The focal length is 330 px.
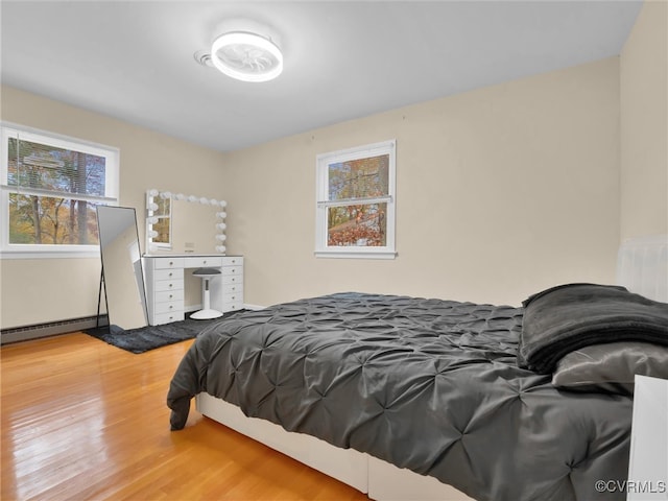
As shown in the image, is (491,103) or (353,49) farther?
(491,103)

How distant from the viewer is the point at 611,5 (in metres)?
2.12

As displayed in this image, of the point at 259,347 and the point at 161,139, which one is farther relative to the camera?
the point at 161,139

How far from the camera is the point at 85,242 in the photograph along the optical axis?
3834mm

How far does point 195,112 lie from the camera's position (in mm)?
3783

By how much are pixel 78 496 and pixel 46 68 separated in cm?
338

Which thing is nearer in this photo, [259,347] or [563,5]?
[259,347]

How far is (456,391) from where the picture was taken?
1020 mm

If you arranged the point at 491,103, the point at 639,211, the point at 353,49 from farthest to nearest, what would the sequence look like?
the point at 491,103
the point at 353,49
the point at 639,211

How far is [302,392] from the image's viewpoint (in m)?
1.33

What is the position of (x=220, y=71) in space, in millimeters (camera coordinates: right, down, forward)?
(-964, -1524, 2793)

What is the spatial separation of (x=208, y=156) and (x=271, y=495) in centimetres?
488

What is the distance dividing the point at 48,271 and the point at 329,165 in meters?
3.38

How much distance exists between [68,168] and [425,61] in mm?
3923

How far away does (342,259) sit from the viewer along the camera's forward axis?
4.10 m

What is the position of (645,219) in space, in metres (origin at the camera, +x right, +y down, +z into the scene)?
(1.97, -0.19, 2.07)

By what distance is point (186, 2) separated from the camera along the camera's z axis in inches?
82.6

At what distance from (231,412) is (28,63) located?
338 centimetres

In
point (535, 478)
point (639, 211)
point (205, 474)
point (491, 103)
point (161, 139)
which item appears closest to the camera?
point (535, 478)

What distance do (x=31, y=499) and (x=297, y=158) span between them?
397 cm

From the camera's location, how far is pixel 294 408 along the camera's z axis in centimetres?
134

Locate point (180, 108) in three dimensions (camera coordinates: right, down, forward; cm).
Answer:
(-172, -159, 367)

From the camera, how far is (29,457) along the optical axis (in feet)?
5.07
